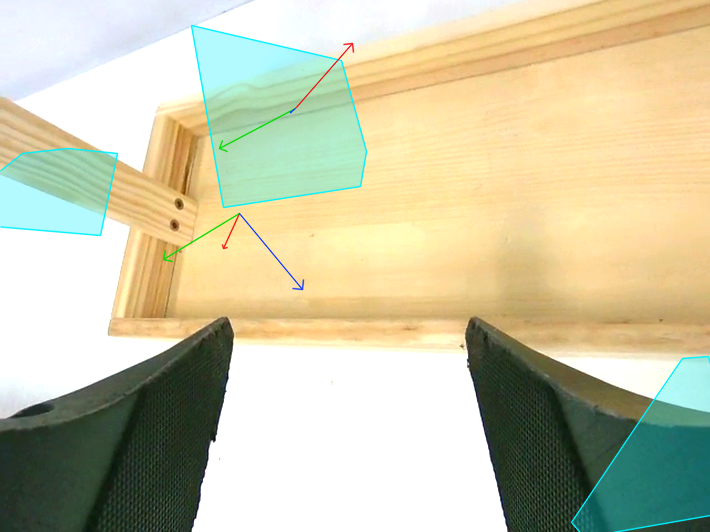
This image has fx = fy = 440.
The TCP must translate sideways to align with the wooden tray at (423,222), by 5.7 cm to the right.
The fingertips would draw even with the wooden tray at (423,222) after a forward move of 16.3 cm.
